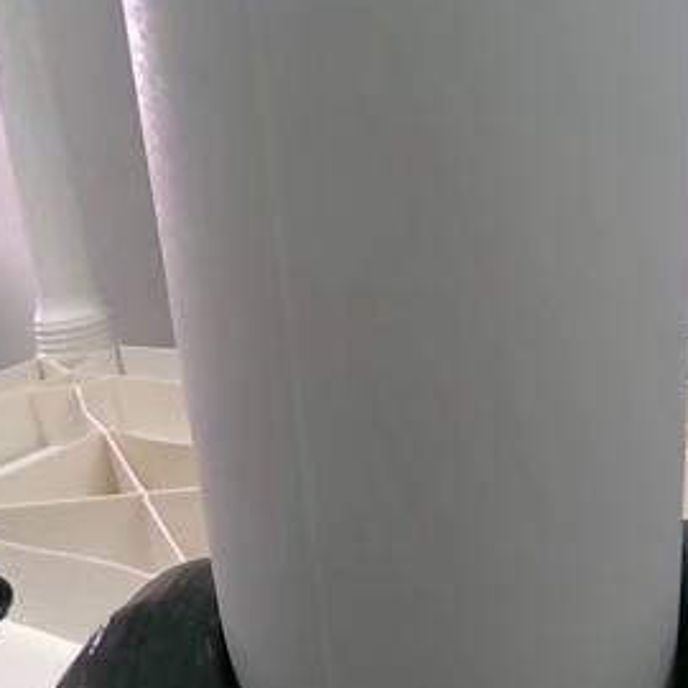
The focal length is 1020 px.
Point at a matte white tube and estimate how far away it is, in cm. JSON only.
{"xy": [421, 100], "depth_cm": 5.8}
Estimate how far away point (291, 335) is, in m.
0.062
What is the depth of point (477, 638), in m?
0.064
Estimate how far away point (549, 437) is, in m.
0.062
